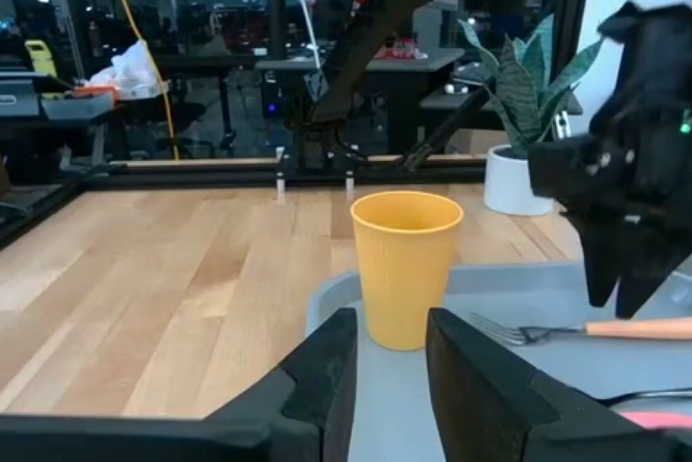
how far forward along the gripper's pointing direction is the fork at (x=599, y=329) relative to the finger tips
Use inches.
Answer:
It's 10.0 in.
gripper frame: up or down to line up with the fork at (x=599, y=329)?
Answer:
Move the gripper down.
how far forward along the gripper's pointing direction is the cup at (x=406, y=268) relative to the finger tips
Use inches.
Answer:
It's 8.7 in.
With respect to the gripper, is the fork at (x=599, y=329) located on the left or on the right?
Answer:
Easy: right.
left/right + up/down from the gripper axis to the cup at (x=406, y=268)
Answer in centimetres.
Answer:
You'd move 3.2 cm right and 7.7 cm down.
